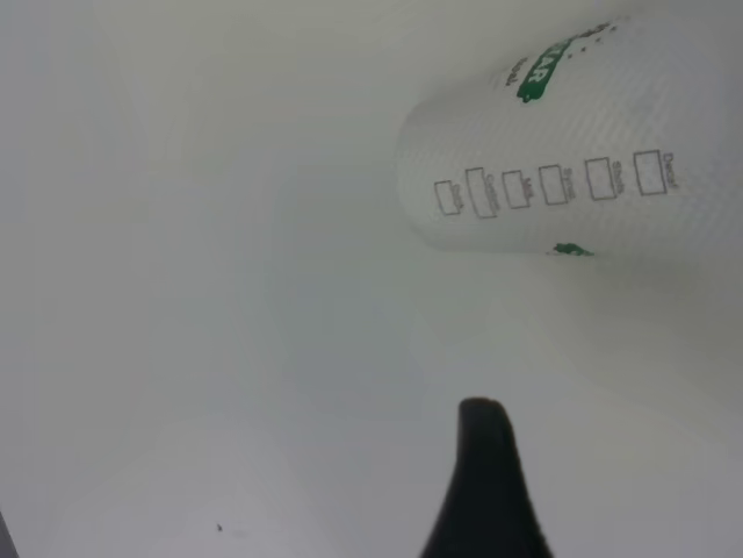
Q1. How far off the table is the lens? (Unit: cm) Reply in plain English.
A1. The camera is at 28.7 cm.

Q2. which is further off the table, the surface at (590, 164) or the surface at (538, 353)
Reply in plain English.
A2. The surface at (590, 164) is higher.

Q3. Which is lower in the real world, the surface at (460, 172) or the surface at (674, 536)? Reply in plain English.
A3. The surface at (674, 536) is lower.

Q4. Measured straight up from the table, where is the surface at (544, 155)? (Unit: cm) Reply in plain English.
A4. It's 8.4 cm up.

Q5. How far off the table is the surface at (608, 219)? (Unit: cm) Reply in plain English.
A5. Its height is 8.3 cm.

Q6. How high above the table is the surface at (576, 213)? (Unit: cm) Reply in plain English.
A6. It's 8.2 cm up.

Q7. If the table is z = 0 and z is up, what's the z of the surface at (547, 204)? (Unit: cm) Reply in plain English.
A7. Its height is 8.1 cm.

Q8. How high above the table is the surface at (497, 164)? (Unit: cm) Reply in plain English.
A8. Its height is 8.0 cm.

